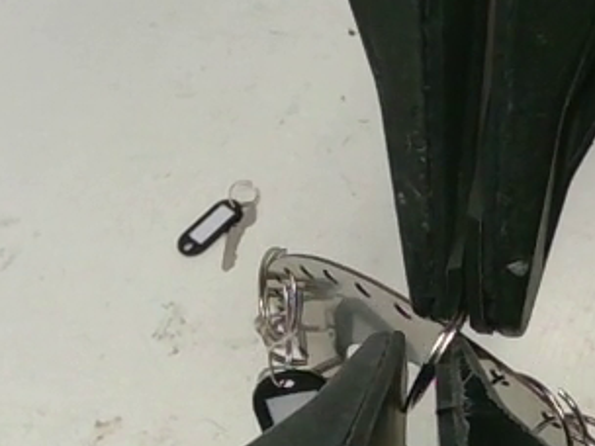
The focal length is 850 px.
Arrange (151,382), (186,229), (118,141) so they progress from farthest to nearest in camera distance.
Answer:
(118,141), (186,229), (151,382)

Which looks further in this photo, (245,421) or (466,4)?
(245,421)

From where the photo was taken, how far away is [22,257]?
0.588 metres

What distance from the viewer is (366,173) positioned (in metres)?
0.556

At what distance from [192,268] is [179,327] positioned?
1.70 inches

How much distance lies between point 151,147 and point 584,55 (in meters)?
0.538

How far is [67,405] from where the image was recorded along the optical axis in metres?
0.502

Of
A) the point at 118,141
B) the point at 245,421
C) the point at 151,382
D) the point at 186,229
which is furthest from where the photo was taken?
the point at 118,141

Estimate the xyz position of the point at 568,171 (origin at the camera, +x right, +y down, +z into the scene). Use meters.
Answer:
(0.040, -0.008, 0.121)

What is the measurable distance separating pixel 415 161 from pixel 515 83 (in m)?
0.019

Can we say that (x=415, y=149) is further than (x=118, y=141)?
No

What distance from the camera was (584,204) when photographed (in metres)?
0.494

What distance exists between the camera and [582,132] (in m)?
0.123

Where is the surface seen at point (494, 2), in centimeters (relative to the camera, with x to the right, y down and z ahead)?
(2.6, -2.9, 11.1)

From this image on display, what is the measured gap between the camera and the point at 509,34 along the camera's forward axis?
0.342 feet

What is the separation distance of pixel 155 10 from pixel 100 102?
10.8 centimetres

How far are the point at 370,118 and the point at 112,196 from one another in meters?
0.182

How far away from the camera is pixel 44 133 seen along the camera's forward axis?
664 millimetres

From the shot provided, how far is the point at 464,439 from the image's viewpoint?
9.2 cm

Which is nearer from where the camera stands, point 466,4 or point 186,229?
point 466,4

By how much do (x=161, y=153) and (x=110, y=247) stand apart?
0.082 m

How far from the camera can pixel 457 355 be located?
4.93 inches

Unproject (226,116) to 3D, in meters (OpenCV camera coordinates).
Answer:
(-0.047, -0.076, 0.627)
